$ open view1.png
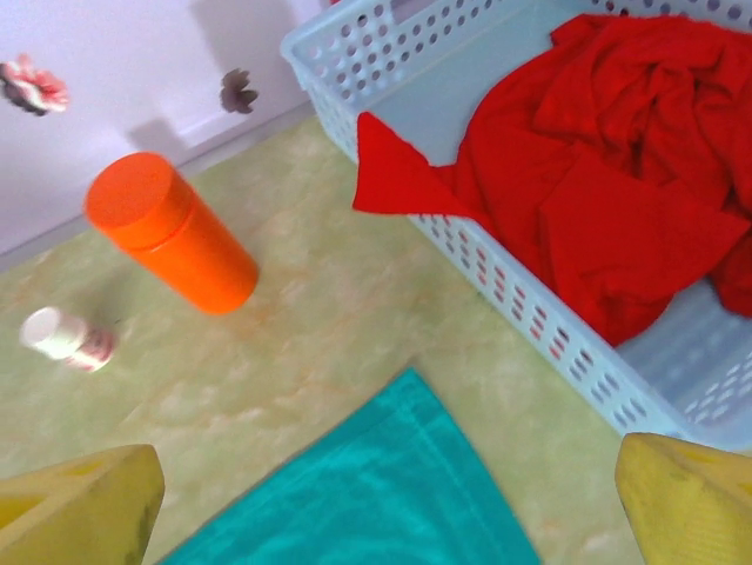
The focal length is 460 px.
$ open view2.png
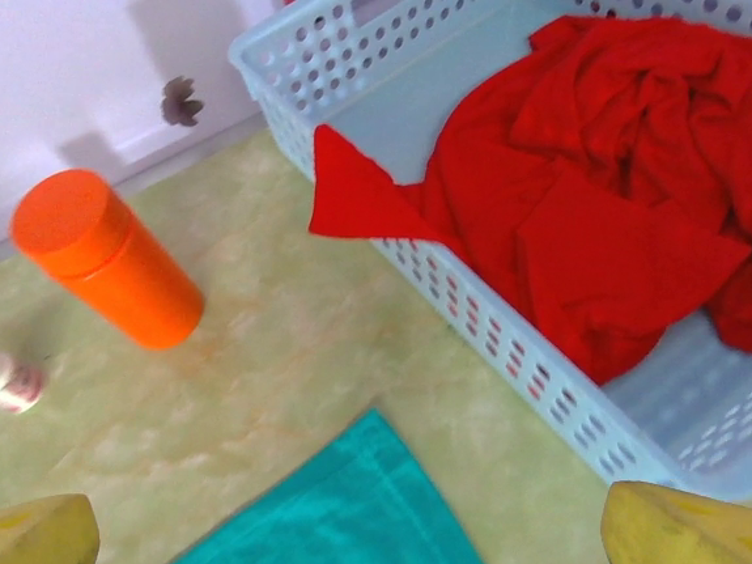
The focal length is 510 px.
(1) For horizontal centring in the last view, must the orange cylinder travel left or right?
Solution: Right
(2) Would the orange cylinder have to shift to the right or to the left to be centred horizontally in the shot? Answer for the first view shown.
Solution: Right
